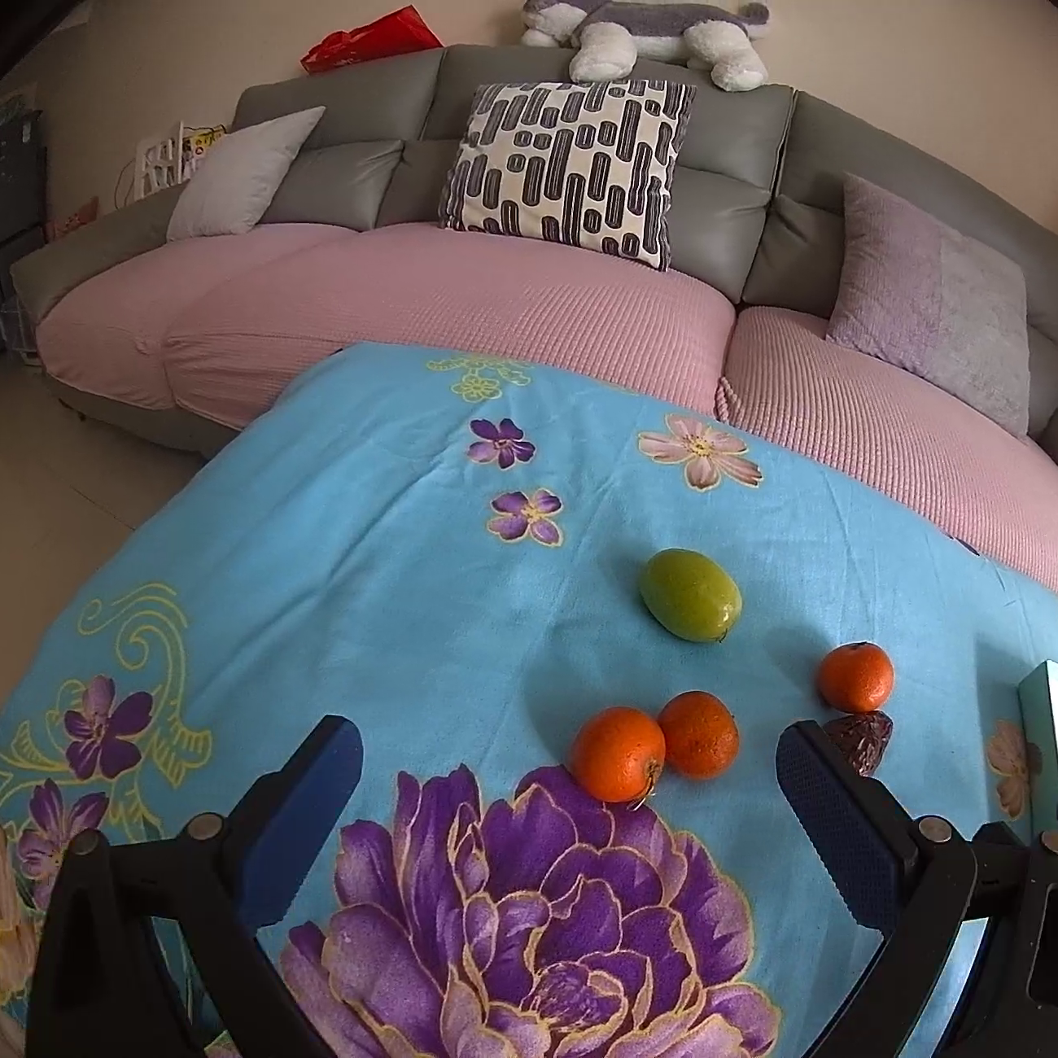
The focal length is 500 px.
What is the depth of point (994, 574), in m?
0.305
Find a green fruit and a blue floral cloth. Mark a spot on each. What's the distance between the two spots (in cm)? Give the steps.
Green fruit: at (689, 592), depth ≈ 21.5 cm
Blue floral cloth: at (418, 548), depth ≈ 23.4 cm
Gap in the image plane ≈ 12.7 cm
Depth gap = 23.4 − 21.5 = 1.9 cm
Straight-line distance = √(gap in the image plane² + depth gap²) = √(12.7² + 1.9²) = 12.8 cm
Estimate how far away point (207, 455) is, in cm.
61.9
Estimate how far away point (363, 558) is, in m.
0.224
